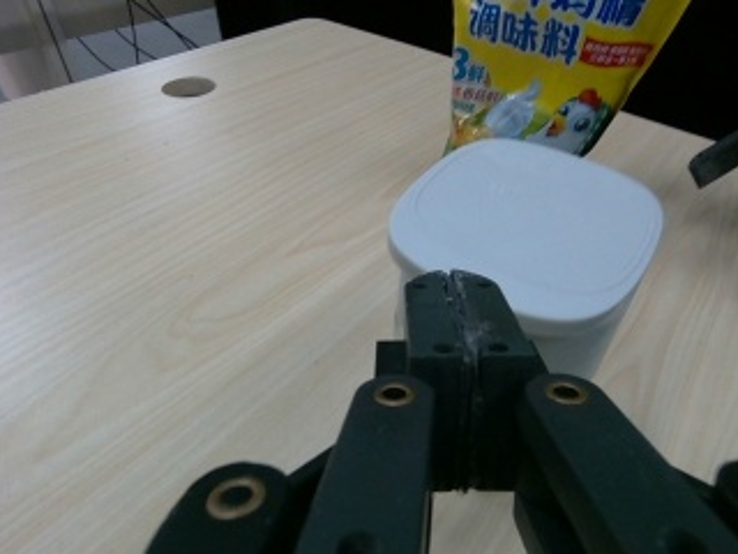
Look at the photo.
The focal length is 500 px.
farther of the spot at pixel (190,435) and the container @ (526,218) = the spot at pixel (190,435)
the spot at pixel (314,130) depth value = 43.3 cm
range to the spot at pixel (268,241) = 32.1 cm
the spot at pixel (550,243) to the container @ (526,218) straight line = 1.3 cm
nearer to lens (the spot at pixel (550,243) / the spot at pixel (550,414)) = the spot at pixel (550,414)
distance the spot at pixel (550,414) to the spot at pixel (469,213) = 9.4 cm
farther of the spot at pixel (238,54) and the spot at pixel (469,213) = the spot at pixel (238,54)
